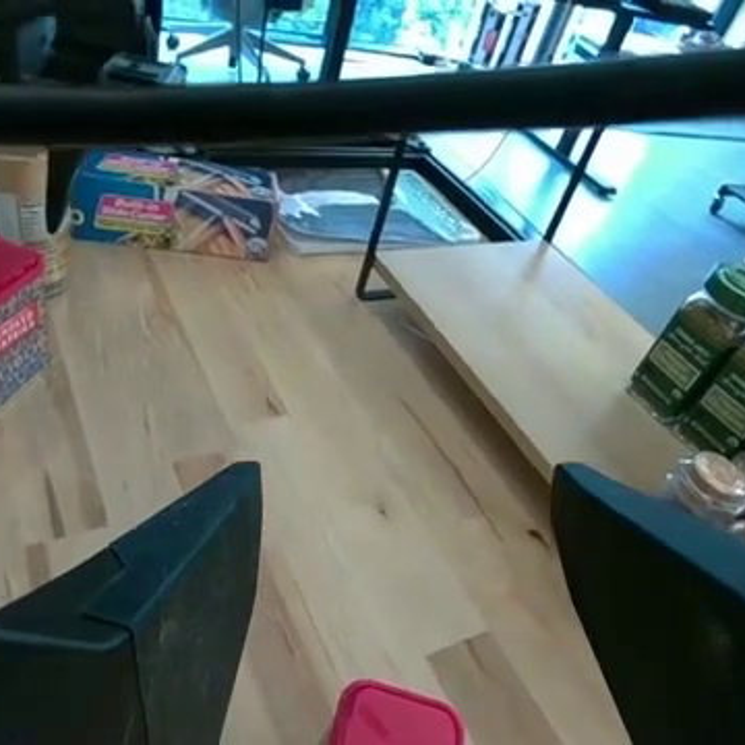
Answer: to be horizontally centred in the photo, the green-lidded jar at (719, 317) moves left.
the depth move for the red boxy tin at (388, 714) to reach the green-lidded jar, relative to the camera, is farther
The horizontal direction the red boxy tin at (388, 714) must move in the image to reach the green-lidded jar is right.
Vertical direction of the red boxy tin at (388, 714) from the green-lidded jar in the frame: down
